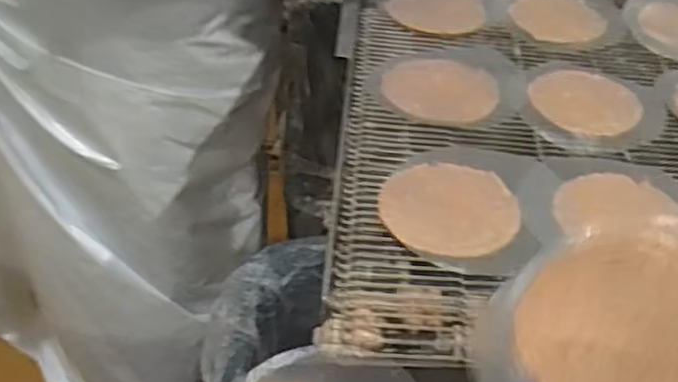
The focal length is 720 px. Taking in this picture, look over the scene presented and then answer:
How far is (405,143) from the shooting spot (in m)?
0.505

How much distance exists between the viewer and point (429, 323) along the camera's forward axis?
0.393 metres

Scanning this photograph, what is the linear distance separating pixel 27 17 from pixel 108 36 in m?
0.062

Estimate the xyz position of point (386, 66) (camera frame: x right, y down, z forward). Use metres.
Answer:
(0.040, -0.098, 0.577)

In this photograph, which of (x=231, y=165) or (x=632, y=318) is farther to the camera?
(x=231, y=165)

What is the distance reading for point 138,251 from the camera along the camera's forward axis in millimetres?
757

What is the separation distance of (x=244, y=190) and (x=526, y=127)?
1.304 feet

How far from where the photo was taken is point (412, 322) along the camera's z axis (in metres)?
0.394

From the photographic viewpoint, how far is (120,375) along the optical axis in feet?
2.833

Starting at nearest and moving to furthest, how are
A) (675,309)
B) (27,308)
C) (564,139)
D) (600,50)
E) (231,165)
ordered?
(675,309) < (564,139) < (600,50) < (231,165) < (27,308)

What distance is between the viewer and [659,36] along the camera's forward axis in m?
0.626

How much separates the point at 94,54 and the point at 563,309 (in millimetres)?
504

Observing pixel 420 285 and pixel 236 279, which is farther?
pixel 236 279

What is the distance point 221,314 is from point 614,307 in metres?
0.388

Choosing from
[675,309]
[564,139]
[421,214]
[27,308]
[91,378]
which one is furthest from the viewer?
[27,308]

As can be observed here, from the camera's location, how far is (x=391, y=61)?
0.584 m

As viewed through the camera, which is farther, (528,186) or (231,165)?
(231,165)

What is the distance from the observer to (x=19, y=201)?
2.527ft

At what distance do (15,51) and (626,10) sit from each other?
1.791 feet

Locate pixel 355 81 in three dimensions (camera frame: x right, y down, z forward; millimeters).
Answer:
(15, -84, 566)

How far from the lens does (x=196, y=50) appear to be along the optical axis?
0.684m

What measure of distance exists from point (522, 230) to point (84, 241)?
19.87 inches

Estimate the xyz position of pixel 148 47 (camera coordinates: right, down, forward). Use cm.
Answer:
(-16.6, -12.7, 68.2)
